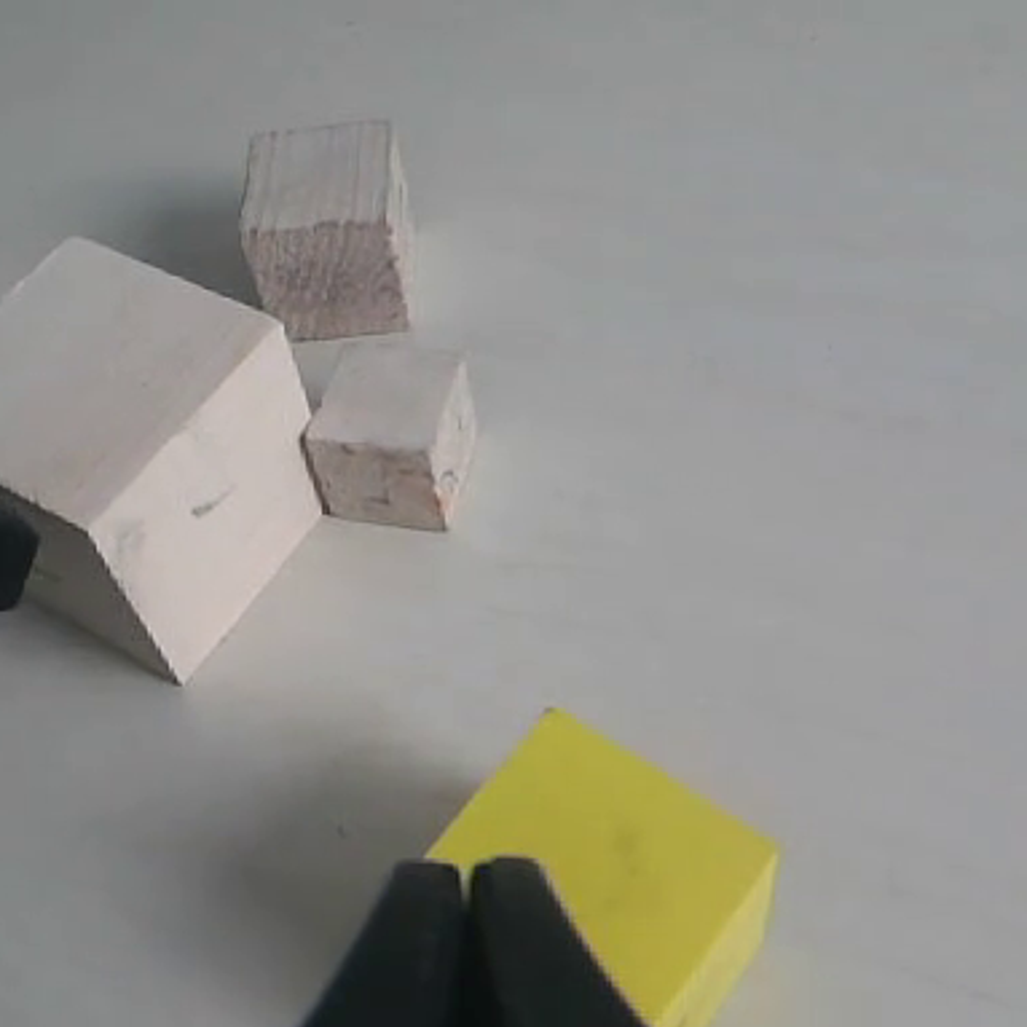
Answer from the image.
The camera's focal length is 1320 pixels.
Which lies at the greater depth: the small wooden cube seen at (325, 221) or the yellow cube seen at (663, 883)? Answer: The small wooden cube
Is the breadth of the smallest pale wooden cube seen at (390, 443) smaller than 7 centimeters? Return a boolean. Answer: True
What's the as-the-crow-flies distance from the small wooden cube seen at (325, 221) to the yellow cube seen at (663, 883)? Answer: Approx. 24 centimeters
